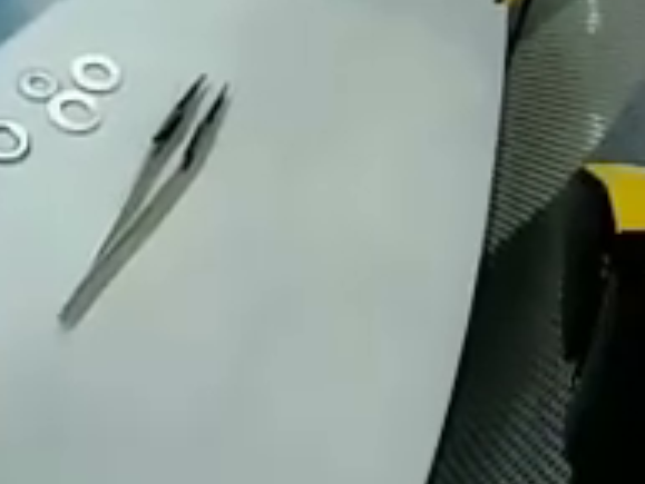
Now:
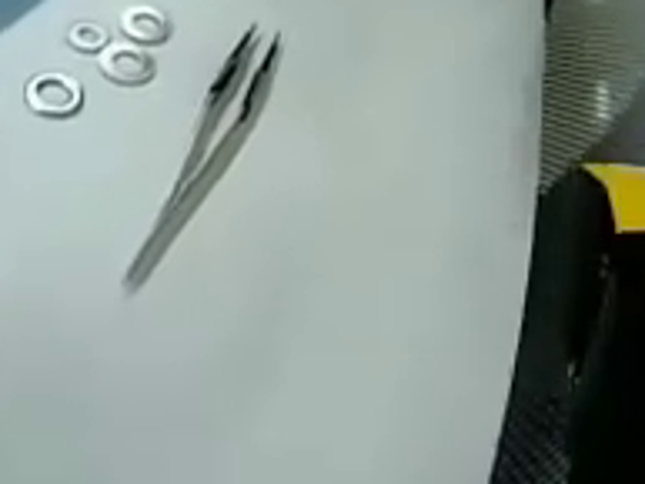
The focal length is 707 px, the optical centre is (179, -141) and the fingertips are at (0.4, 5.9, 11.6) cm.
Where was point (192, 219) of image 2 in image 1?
[129, 263]
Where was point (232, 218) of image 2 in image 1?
[179, 258]
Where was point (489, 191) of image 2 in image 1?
[436, 238]
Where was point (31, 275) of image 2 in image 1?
out of view
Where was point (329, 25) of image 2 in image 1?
[286, 73]
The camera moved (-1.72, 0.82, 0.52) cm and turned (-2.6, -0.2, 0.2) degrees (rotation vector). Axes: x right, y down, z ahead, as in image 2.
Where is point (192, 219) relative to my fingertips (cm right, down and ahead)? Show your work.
Same point in image 1: (129, 263)
Lens distortion: too large to triangulate
Depth ~ 18.7 cm
Right of the camera ~ 0.4 cm
Down from the camera ~ 10.5 cm
From the fingertips = (right, down, depth) - fingertips = (0.4, 10.5, 18.7) - (0.4, 5.9, 11.6) = (0.0, 4.6, 7.1) cm
Between the fingers? no
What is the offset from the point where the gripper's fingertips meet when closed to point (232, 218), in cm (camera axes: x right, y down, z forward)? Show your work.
Same point in image 1: (179, 258)
Lens distortion: too large to triangulate
Depth ~ 19.0 cm
Right of the camera ~ 1.6 cm
Down from the camera ~ 10.7 cm
From the fingertips = (right, down, depth) - fingertips = (1.6, 10.7, 19.0) - (0.4, 5.9, 11.6) = (1.2, 4.8, 7.4) cm
Between the fingers? no
